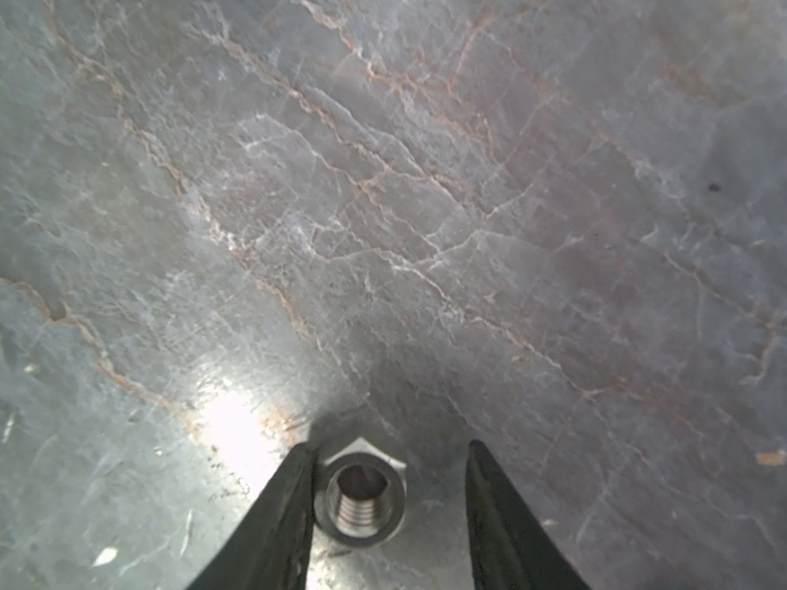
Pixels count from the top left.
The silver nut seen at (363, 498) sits 0.013 m from the gripper's fingertips.
